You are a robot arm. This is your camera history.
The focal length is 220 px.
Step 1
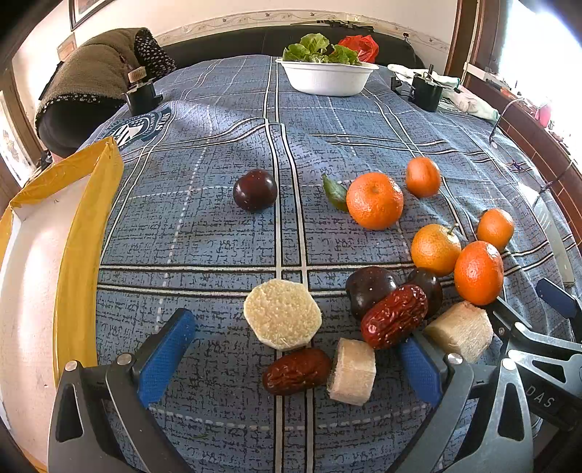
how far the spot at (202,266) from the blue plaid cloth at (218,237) Best guess: 23 mm.
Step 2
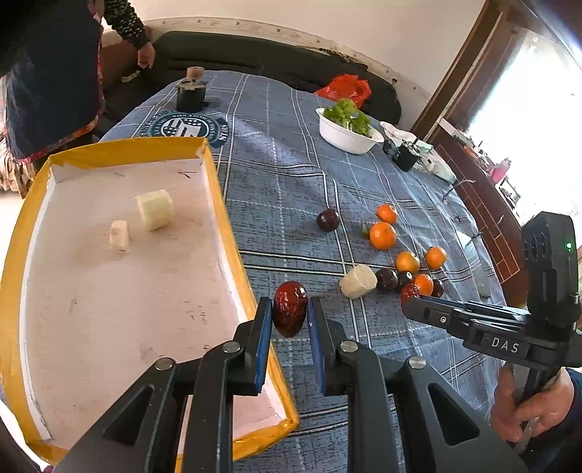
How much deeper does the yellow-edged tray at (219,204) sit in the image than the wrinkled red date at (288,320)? 85 mm farther.
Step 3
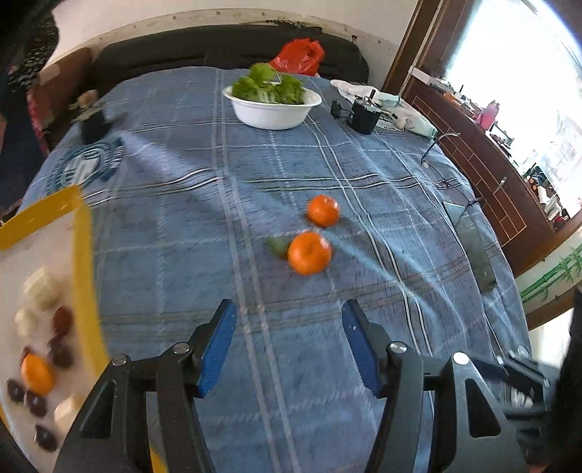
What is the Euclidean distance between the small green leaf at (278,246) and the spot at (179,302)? About 103 mm, straight-line.
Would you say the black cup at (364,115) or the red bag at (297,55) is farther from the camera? That would be the red bag.
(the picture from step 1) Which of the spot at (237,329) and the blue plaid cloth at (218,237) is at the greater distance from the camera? The farther one is the blue plaid cloth at (218,237).
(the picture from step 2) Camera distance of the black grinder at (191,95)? Close to 322 mm.
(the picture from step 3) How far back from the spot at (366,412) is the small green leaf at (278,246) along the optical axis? Roughly 70 mm farther from the camera.
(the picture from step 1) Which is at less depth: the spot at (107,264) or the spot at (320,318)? The spot at (320,318) is nearer.
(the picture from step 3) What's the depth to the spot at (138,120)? Maybe 278 mm.
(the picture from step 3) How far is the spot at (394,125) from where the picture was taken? Somewhere near 436 mm.
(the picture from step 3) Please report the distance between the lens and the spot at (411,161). About 356 mm from the camera.
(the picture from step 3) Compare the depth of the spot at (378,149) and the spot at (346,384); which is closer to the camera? The spot at (346,384), by the look of it.
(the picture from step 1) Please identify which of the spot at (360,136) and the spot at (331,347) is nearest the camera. It looks like the spot at (331,347) is nearer.
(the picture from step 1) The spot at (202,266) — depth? It's 128 mm away.
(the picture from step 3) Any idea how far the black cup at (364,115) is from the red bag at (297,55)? roughly 743 mm
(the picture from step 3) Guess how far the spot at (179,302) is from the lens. Roughly 167 mm.
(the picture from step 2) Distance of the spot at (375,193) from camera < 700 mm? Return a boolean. true
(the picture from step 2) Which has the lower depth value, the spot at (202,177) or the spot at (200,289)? The spot at (200,289), it seems.
